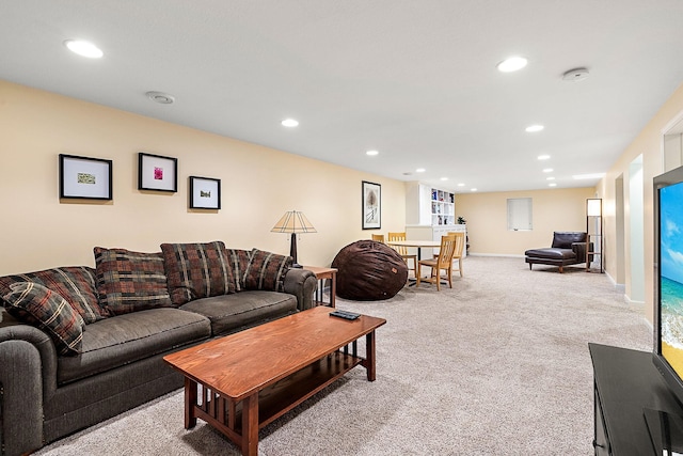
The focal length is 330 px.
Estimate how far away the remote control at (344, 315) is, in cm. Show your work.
Edges: (330, 312), (358, 318)
Actual span across the view ≈ 22.6 cm
Span in pixels = √((358 - 330)² + (318 - 312)²) = 29 px
Depth = focal length × actual span / span in pixels = 330 × 22.6 / 29 = 257.2 cm
